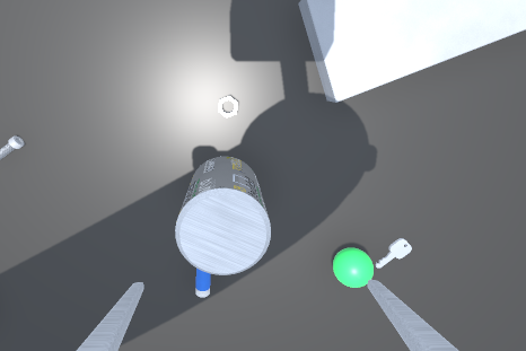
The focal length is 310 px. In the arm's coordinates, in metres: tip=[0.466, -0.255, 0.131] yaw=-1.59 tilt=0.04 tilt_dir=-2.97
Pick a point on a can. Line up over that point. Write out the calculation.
Can: pixel (224, 218)
Spot straight below the gripper: (238, 157)
Gap right in the picture ≈ -0.015 m
Gap up in the picture ≈ -0.019 m
Picture right, in the arm's axes = (cos(yaw), sin(yaw)) = (cos(-1.59), sin(-1.59)) = (-0.019, -1.000)
Picture up, in the arm's axes = (-sin(yaw), cos(yaw)) = (1.000, -0.019)
Move = gap right × picture right + gap up × picture up = -0.015 × (-0.019, -1.000) + (-0.019) × (1.000, -0.019) = (-0.019, 0.015) m
Target = tip + move = (0.466, -0.255) + (-0.019, 0.015) = (0.447, -0.240) m
Distance to move = √((-0.019)² + 0.015²) = 0.024 m
Lined up before the move (within 0.02 m)? 0.024 ≥ 0.02, so no
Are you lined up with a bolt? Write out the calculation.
Bolt: pixel (8, 148)
Spot straight below the gripper: (238, 157)
Gap right in the picture ≈ -0.233 m
Gap up in the picture ≈ 0.014 m
Picture right, in the arm's axes = (cos(yaw), sin(yaw)) = (cos(-1.59), sin(-1.59)) = (-0.019, -1.000)
Picture up, in the arm's axes = (-sin(yaw), cos(yaw)) = (1.000, -0.019)
Move = gap right × picture right + gap up × picture up = -0.233 × (-0.019, -1.000) + 0.014 × (1.000, -0.019) = (0.018, 0.233) m
Target = tip + move = (0.466, -0.255) + (0.018, 0.233) = (0.484, -0.022) m
Distance to move = √(0.018² + 0.233²) = 0.234 m
Lined up (within 0.02 m)? 0.234 ≥ 0.02, so no
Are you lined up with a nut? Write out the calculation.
Nut: pixel (228, 113)
Spot straight below the gripper: (238, 157)
Gap right in the picture ≈ -0.010 m
Gap up in the picture ≈ 0.048 m
Picture right, in the arm's axes = (cos(yaw), sin(yaw)) = (cos(-1.59), sin(-1.59)) = (-0.019, -1.000)
Picture up, in the arm's axes = (-sin(yaw), cos(yaw)) = (1.000, -0.019)
Move = gap right × picture right + gap up × picture up = -0.010 × (-0.019, -1.000) + 0.048 × (1.000, -0.019) = (0.048, 0.009) m
Target = tip + move = (0.466, -0.255) + (0.048, 0.009) = (0.514, -0.246) m
Distance to move = √(0.048² + 0.009²) = 0.049 m
Lined up (within 0.02 m)? 0.049 ≥ 0.02, so no
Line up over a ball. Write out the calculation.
Ball: pixel (352, 268)
Spot straight below the gripper: (238, 157)
Gap right in the picture ≈ 0.120 m
Gap up in the picture ≈ -0.112 m
Picture right, in the arm's axes = (cos(yaw), sin(yaw)) = (cos(-1.59), sin(-1.59)) = (-0.019, -1.000)
Picture up, in the arm's axes = (-sin(yaw), cos(yaw)) = (1.000, -0.019)
Move = gap right × picture right + gap up × picture up = 0.120 × (-0.019, -1.000) + (-0.112) × (1.000, -0.019) = (-0.114, -0.118) m
Target = tip + move = (0.466, -0.255) + (-0.114, -0.118) = (0.352, -0.373) m
Distance to move = √((-0.114)² + (-0.118)²) = 0.164 m
Lined up before the move (within 0.02 m)? 0.164 ≥ 0.02, so no
